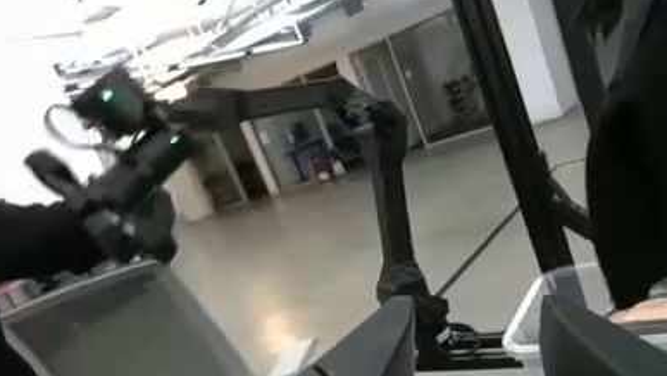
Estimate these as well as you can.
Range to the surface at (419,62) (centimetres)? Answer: The depth is 611.8 centimetres.
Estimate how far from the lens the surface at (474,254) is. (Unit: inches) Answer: Approximately 155.2 inches.
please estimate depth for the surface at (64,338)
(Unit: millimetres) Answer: Maybe 1482 millimetres.
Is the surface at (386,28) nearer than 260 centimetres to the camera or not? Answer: no
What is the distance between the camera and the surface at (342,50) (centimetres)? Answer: 618.9 centimetres.
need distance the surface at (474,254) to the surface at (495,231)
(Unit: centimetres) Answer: I get 42.3 centimetres.
